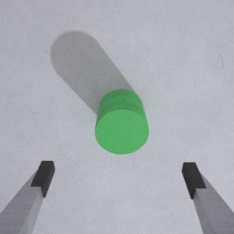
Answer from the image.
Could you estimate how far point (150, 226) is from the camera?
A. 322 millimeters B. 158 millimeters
A. 322 millimeters
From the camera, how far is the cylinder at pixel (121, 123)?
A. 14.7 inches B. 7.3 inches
B. 7.3 inches
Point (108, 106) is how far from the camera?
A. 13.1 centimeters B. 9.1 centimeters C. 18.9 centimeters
C. 18.9 centimeters
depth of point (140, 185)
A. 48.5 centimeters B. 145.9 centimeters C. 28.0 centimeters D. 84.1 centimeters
C. 28.0 centimeters
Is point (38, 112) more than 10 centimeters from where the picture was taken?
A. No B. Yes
B. Yes
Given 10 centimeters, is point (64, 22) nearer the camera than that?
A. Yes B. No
B. No
